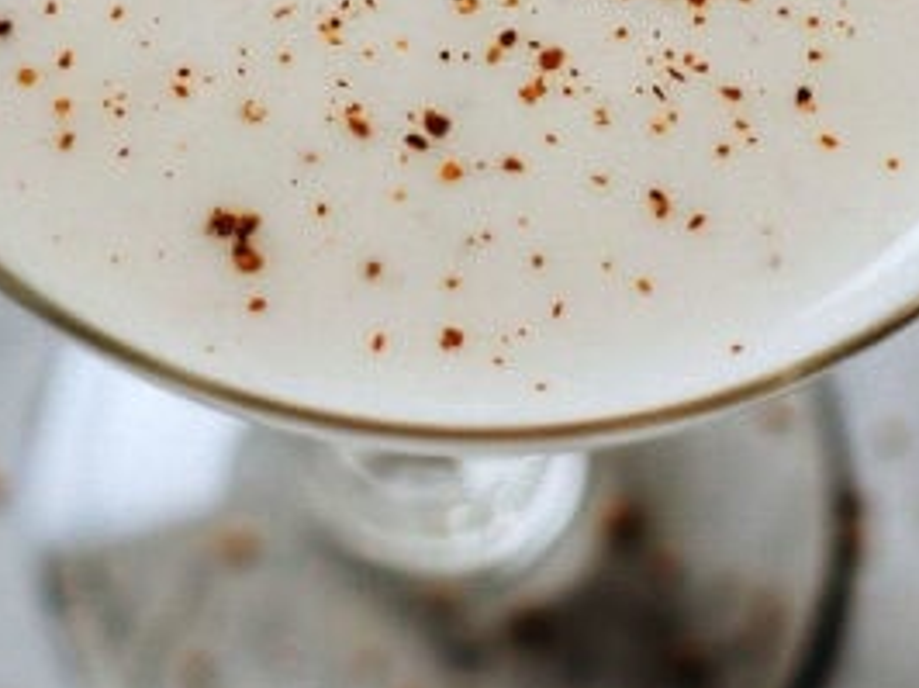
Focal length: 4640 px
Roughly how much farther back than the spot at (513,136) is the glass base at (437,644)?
76 millimetres
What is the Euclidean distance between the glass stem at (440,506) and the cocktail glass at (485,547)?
8 millimetres
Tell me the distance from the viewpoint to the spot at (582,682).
358 millimetres
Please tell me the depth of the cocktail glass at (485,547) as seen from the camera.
358 millimetres
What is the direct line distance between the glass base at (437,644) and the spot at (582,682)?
12 millimetres
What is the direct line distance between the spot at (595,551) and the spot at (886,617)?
25 millimetres
